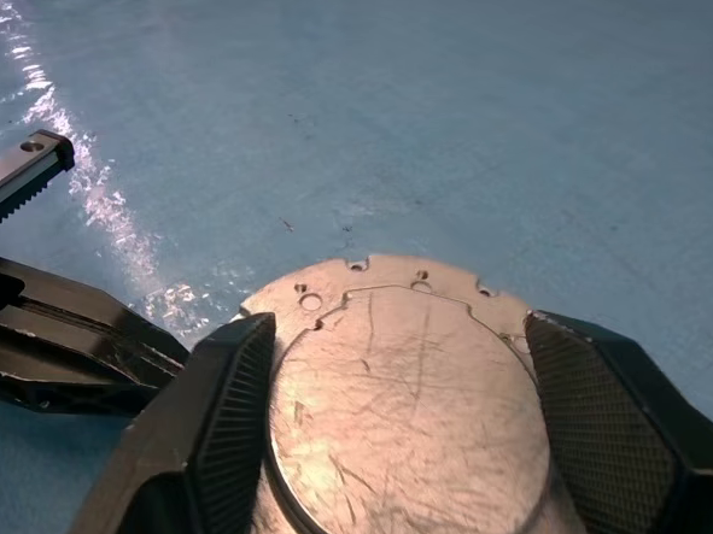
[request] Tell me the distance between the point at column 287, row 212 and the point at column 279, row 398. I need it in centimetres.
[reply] 13.1 centimetres
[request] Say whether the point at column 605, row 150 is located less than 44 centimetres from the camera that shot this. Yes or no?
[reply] yes
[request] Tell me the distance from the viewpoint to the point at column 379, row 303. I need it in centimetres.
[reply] 11.1 centimetres
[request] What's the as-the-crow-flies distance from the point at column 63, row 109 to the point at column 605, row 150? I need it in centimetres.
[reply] 31.4 centimetres
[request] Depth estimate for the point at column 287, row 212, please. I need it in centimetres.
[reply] 21.4 centimetres
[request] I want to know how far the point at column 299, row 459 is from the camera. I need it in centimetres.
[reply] 8.4 centimetres
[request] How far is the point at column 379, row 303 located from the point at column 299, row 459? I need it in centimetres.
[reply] 4.1 centimetres
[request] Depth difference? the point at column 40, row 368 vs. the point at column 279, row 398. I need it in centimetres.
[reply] 2.3 centimetres
